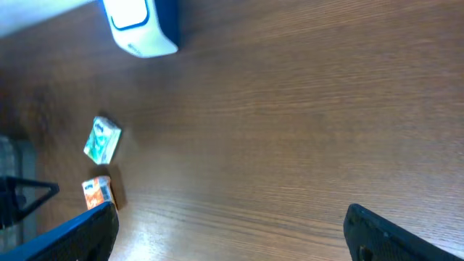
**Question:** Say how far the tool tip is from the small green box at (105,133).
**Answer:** I'd put it at 397 millimetres.

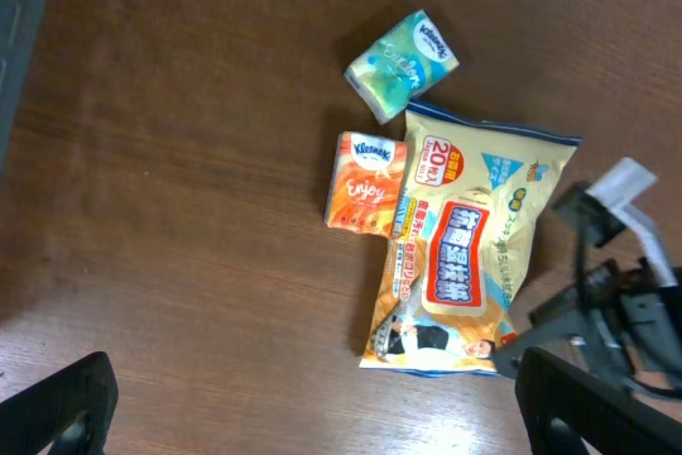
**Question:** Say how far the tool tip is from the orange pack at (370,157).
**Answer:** I'd put it at 233 millimetres.

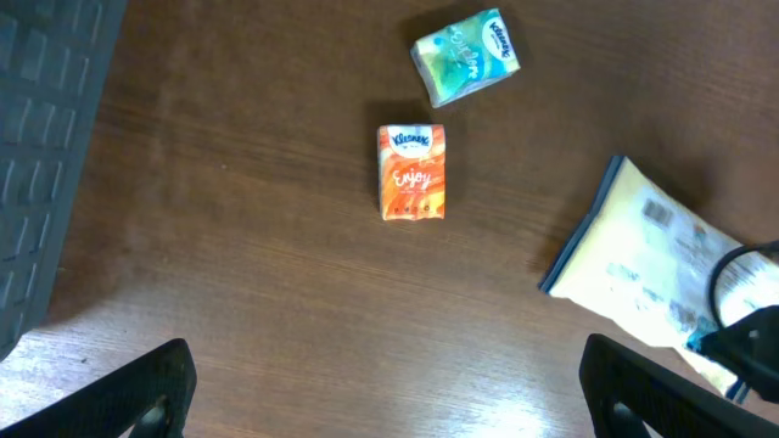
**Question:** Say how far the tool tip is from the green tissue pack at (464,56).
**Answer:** I'd put it at 272 millimetres.

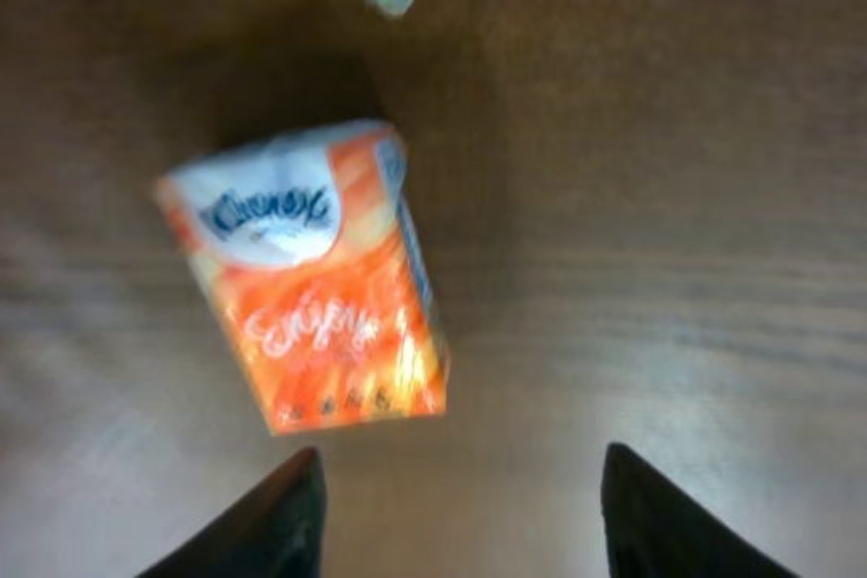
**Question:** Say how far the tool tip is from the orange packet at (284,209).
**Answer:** I'd put it at 66 millimetres.

